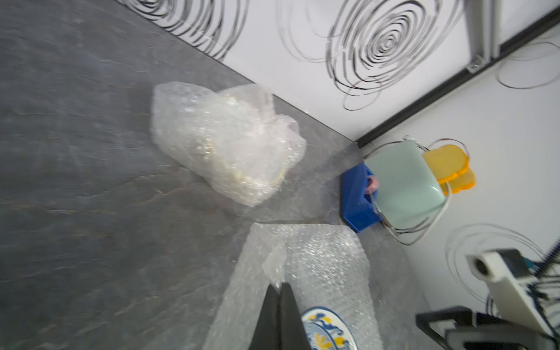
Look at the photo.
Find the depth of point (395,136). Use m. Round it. about 0.70 meters
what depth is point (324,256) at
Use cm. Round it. about 32 centimeters
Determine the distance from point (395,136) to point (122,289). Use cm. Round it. about 80 centimeters
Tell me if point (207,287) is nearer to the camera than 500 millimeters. yes
